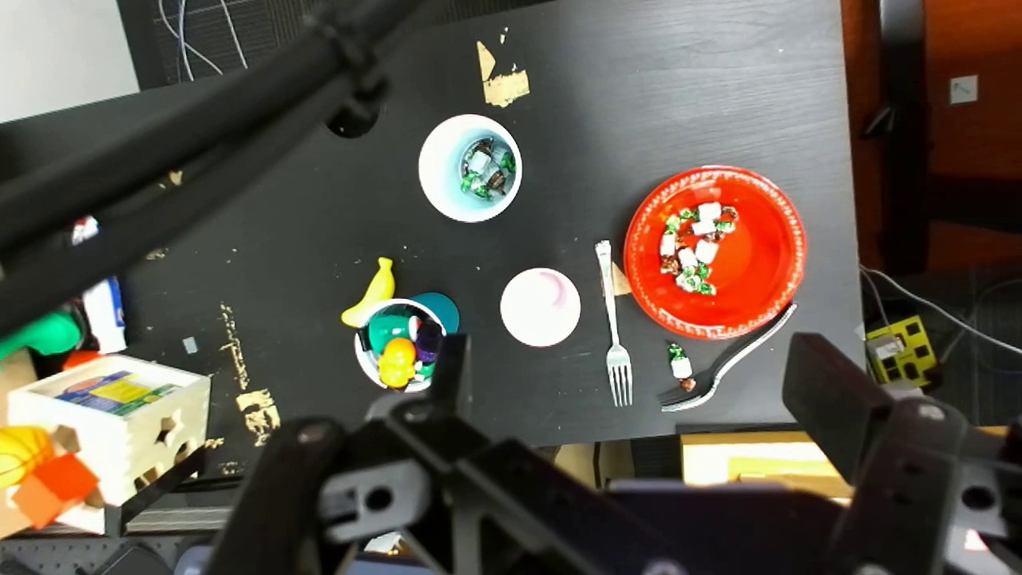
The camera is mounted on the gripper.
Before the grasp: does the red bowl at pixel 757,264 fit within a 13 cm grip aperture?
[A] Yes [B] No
B
